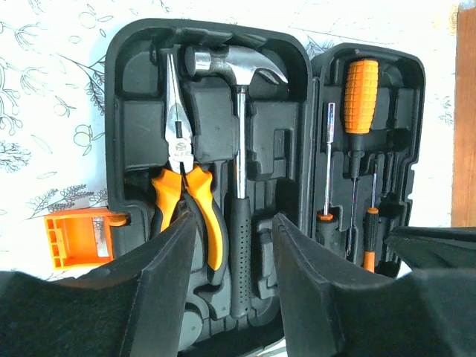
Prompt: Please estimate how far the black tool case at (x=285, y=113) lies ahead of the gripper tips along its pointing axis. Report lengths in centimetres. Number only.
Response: 9.4

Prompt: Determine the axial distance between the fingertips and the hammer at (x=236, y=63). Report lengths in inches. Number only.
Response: 3.9

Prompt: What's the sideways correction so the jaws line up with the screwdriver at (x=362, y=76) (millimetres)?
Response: right: 108

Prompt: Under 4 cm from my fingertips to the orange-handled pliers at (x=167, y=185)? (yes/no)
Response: No

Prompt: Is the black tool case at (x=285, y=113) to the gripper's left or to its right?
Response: right

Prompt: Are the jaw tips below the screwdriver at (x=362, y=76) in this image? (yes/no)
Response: Yes

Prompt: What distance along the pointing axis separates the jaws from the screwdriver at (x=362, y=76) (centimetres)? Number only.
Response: 14.3

